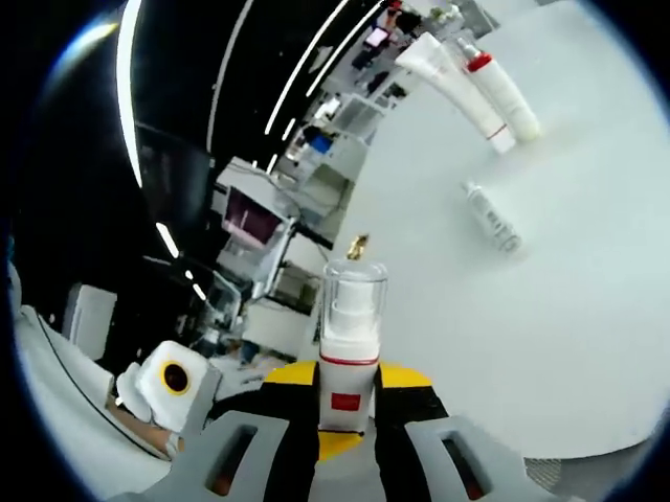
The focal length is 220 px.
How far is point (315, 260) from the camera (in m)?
1.917
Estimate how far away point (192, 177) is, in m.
0.502
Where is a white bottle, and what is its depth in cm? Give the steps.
Pixel: (354, 284)
Endpoints: (320, 343), (379, 348)
Span in pixels = √((379 − 320)² + (348 − 343)²) = 59 px
Physical span ≈ 2.5 cm
Distance = focal length × physical span ÷ span in pixels = 220 × 2.5 ÷ 59 = 9.3 cm
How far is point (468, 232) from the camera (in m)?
0.242
